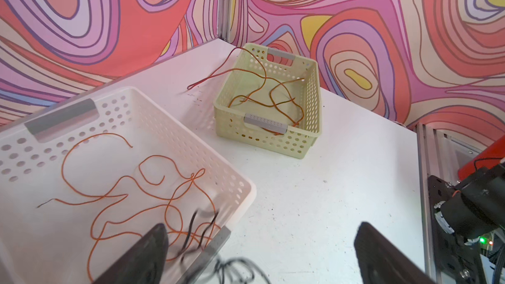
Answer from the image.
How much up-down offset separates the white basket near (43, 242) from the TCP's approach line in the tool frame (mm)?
157 down
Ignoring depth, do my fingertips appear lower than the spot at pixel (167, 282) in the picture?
no
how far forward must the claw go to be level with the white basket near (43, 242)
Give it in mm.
107
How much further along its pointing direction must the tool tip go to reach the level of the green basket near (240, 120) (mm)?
282
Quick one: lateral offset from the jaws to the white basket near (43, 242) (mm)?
270 left
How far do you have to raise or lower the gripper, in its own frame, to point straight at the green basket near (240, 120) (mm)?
89 down
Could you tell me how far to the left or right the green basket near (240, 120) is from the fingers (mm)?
36 left
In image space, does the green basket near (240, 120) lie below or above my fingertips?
above
